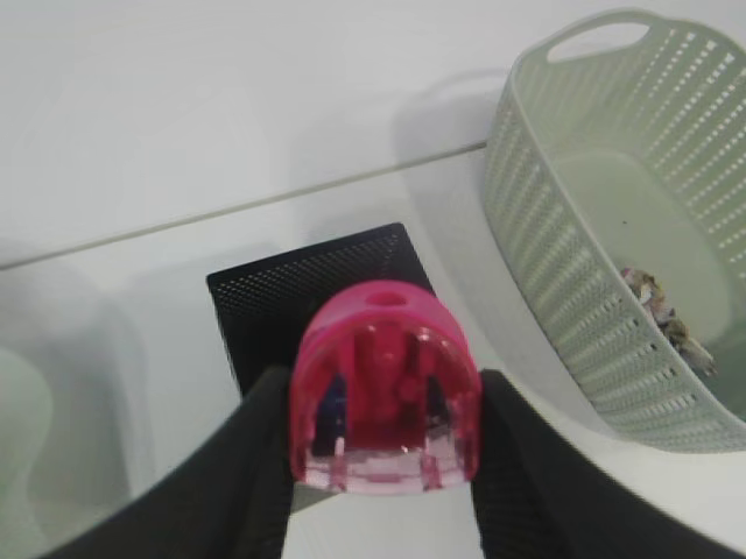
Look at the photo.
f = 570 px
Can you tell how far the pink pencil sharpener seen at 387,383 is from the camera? ~10.2 centimetres
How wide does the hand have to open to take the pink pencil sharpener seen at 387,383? ~3.4 centimetres
